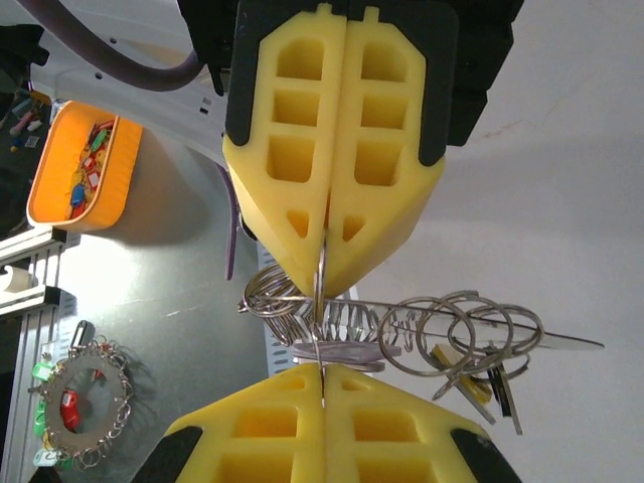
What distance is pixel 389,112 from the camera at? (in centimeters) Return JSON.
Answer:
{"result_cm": 9.3}
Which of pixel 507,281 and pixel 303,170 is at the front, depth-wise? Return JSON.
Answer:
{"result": "pixel 303,170"}
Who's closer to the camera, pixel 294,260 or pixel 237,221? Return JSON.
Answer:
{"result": "pixel 294,260"}
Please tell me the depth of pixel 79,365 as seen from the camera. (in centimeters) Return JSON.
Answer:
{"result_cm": 58.0}
